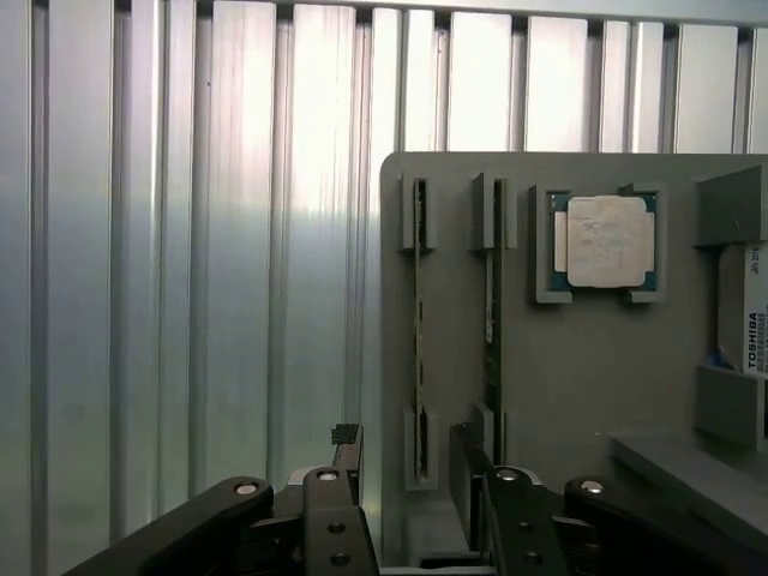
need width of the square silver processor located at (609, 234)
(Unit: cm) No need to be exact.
5 cm
